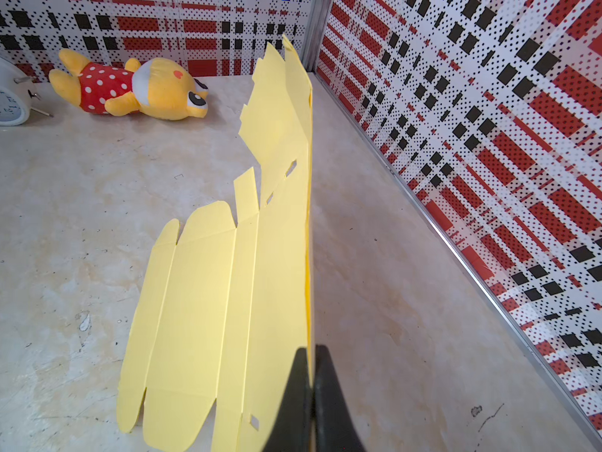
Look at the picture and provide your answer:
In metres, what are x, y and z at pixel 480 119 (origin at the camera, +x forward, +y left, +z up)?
(0.423, -0.309, 0.172)

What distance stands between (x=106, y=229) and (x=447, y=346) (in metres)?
0.52

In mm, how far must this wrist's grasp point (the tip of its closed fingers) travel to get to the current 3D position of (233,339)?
133

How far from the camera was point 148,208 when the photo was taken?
1.239ft

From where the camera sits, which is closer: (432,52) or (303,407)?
(303,407)

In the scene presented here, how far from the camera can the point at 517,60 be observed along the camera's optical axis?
35.7 centimetres

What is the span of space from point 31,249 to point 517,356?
0.70 m

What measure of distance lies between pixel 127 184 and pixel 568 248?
68.0 centimetres

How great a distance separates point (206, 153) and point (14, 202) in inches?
9.90

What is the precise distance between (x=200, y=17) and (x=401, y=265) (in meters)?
0.62

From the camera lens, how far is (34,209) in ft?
1.11

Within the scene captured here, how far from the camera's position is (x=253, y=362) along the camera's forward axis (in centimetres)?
17.4

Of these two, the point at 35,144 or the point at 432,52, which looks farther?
the point at 432,52

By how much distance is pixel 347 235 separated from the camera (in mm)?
442

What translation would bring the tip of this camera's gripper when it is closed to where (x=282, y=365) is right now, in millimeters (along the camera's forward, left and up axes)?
(31, 10, -16)

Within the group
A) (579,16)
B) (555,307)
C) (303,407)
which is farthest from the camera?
(555,307)

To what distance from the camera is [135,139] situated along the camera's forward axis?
431mm

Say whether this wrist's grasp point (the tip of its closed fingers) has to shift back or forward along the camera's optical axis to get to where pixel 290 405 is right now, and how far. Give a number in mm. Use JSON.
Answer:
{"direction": "back", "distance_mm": 28}

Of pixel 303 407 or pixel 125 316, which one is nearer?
pixel 303 407

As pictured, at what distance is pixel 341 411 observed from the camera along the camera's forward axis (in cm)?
6.5

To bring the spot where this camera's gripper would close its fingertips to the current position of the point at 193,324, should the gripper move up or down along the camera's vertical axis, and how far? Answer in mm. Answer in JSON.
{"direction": "down", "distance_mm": 41}

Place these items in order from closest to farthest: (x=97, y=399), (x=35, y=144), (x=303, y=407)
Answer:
(x=303, y=407) < (x=97, y=399) < (x=35, y=144)

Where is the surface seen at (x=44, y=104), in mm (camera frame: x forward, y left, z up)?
(422, 419, 187)

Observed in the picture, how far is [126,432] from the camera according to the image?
258 mm

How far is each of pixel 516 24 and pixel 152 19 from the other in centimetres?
62.3

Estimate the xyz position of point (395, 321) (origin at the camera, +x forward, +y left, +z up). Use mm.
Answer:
(385, -145, -136)

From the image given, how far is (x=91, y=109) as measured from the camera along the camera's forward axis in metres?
0.40
